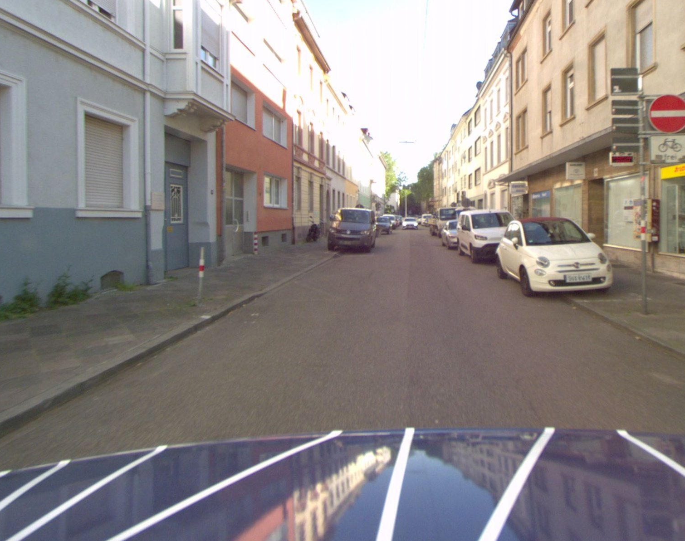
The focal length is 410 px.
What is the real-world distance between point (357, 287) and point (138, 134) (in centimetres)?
577

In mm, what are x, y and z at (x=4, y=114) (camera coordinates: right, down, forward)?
(-4760, -2302, 6635)

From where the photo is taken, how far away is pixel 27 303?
7190 mm

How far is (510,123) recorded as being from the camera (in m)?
23.0

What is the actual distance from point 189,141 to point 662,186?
12.0 metres

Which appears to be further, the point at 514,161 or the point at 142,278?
the point at 514,161

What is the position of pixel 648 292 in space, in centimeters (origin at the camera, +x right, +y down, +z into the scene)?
(611, 48, 743)

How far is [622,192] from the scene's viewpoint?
10.6 m

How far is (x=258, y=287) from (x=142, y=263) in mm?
2425

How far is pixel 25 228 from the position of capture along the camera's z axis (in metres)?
7.06

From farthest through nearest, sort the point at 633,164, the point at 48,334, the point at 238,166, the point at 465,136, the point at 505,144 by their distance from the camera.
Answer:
the point at 465,136 → the point at 505,144 → the point at 238,166 → the point at 633,164 → the point at 48,334

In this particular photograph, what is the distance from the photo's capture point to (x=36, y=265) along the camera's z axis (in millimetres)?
7315

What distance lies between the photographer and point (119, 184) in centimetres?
923

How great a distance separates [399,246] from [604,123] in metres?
12.2

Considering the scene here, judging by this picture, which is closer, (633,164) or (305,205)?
(633,164)

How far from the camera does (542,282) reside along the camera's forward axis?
7.00 m

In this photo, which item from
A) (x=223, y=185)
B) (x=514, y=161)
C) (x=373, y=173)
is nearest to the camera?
(x=223, y=185)

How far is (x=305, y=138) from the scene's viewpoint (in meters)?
22.6

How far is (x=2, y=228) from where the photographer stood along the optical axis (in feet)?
22.1

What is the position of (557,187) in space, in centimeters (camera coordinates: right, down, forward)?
(884, -336, 1540)

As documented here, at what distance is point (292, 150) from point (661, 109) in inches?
661

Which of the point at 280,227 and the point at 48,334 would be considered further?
the point at 280,227

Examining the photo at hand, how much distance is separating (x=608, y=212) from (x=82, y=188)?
46.4ft
